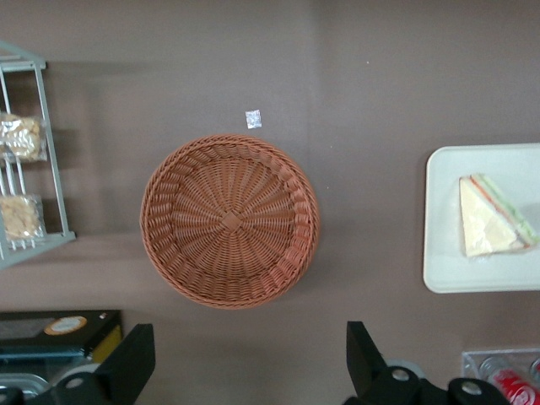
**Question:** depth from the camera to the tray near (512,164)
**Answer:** 57.5 centimeters

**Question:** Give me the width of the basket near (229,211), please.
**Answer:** 29.3 centimeters

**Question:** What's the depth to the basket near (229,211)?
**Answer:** 57.7 centimeters

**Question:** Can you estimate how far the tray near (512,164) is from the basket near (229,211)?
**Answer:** 50.6 centimeters

